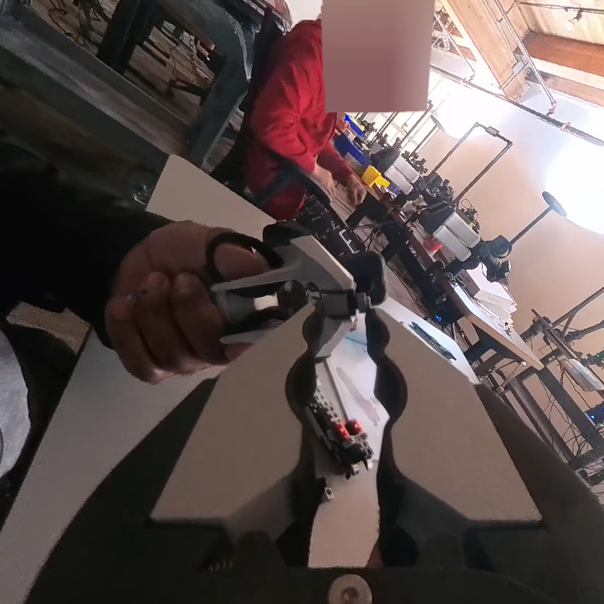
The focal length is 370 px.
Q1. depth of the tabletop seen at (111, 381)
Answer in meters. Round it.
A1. Estimated at 0.27 meters.

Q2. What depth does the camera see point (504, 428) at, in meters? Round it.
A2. I'd say 0.07 meters.

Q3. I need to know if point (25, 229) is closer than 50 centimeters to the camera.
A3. yes

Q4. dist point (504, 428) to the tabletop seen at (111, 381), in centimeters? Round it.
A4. Roughly 26 centimeters.

